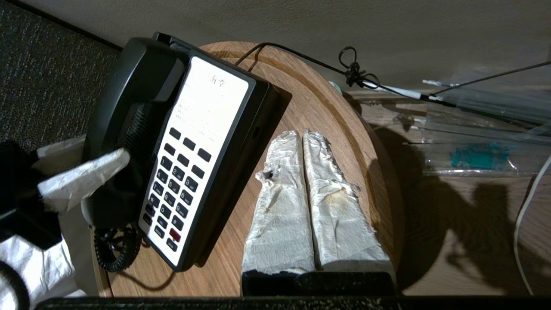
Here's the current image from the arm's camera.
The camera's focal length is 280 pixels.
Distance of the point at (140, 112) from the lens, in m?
0.275 meters
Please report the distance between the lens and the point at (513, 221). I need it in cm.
63.5 centimeters
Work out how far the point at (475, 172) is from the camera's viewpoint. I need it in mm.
649 millimeters
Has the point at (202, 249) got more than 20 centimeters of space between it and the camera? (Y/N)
Y
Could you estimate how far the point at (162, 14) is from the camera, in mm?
428 millimeters
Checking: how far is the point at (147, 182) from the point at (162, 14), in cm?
28.1 centimeters
